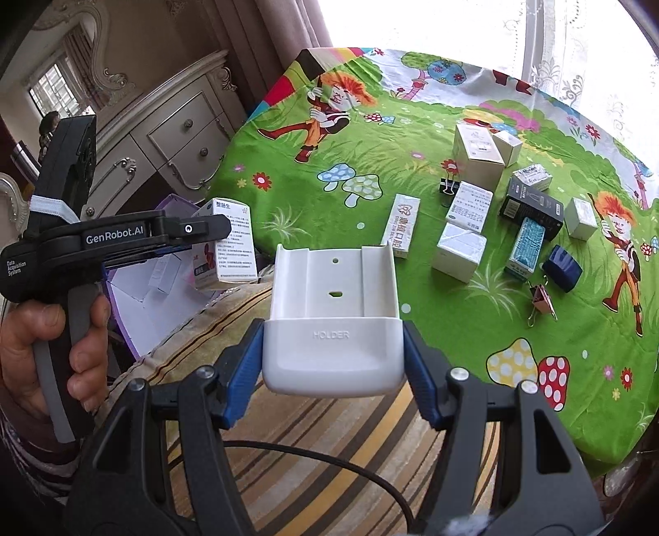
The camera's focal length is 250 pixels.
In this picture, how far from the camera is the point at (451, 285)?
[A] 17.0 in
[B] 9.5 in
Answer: [B]
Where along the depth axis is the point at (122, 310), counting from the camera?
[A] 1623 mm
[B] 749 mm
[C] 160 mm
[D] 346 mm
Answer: [D]
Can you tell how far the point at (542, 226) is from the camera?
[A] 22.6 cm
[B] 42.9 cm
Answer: [A]
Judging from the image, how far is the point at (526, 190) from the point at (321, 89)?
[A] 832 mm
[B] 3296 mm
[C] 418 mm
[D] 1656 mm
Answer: [C]
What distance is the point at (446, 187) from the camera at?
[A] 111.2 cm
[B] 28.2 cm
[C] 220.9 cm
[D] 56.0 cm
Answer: [B]
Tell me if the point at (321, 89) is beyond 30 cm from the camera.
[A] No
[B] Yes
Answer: [B]
